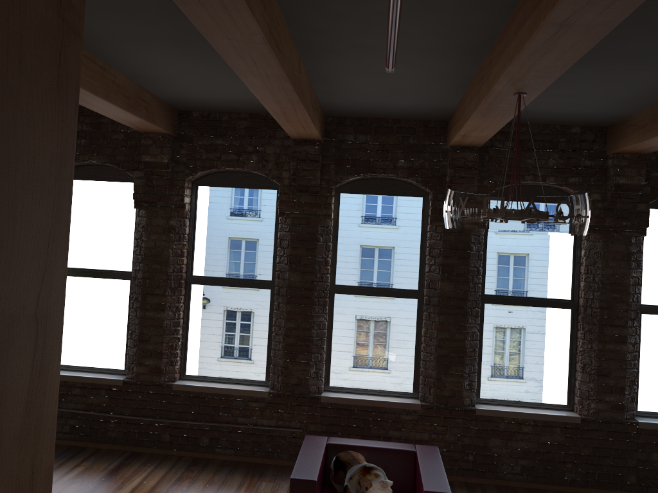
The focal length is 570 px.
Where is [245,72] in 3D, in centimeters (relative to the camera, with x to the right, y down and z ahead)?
(-47, -83, 322)

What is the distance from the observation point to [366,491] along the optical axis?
3.80 meters

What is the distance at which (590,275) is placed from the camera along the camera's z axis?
535 cm

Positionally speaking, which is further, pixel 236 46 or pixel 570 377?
pixel 570 377

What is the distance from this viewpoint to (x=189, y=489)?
486 cm

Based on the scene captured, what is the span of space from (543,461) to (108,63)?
5.06 metres

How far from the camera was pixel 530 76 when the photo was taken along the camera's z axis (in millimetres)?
2971

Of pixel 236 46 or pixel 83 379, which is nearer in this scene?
pixel 236 46

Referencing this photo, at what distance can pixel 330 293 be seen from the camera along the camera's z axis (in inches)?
223

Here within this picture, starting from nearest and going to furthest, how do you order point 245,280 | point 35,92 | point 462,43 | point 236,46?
point 35,92
point 236,46
point 462,43
point 245,280

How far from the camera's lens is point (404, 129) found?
545 centimetres

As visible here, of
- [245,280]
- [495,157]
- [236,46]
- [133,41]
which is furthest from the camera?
[245,280]

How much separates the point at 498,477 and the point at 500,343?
1.23 meters

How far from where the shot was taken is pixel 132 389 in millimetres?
5642

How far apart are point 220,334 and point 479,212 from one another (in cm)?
354

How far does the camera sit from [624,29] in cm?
296

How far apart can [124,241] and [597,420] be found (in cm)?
492

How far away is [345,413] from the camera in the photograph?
5458mm

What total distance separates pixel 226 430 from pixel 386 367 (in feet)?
5.51

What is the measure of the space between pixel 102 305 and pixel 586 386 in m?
4.83

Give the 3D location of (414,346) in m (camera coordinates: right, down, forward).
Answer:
(0.84, 1.24, 5.59)

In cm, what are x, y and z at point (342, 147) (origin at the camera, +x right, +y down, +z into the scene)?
(13, -71, 550)

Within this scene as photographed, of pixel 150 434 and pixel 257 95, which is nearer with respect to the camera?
pixel 257 95
